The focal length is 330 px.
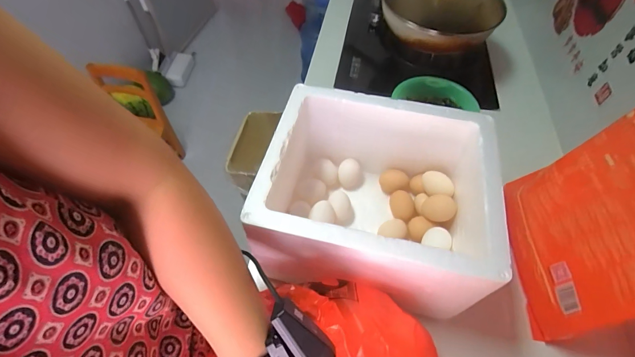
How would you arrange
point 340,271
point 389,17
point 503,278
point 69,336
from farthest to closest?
point 389,17, point 340,271, point 503,278, point 69,336

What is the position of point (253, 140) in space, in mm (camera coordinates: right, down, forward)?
(-173, -104, 890)

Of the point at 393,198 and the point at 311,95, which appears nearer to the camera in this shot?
the point at 311,95

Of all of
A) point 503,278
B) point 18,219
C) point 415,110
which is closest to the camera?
point 18,219

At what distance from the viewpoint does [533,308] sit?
0.514m

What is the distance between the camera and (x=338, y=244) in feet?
1.259

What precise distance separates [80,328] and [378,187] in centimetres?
48.2

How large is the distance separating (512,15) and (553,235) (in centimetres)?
85.8

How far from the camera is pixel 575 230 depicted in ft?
1.545

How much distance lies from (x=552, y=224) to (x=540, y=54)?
21.63 inches

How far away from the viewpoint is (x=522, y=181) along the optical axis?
0.599m

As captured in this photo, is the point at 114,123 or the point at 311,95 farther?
the point at 311,95

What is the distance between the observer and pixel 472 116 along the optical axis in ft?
1.655

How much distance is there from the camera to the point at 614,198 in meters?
0.439

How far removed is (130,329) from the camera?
0.946 ft

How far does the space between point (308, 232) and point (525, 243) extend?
0.398 m

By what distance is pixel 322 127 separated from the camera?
1.941 ft

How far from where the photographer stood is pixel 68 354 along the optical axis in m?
0.236

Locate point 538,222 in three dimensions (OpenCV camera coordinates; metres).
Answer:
(0.353, 0.070, 0.525)

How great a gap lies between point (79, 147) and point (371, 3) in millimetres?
1061

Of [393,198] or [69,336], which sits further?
[393,198]

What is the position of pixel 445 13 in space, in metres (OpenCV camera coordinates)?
(0.301, -0.389, 0.777)

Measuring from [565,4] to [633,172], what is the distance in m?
0.611
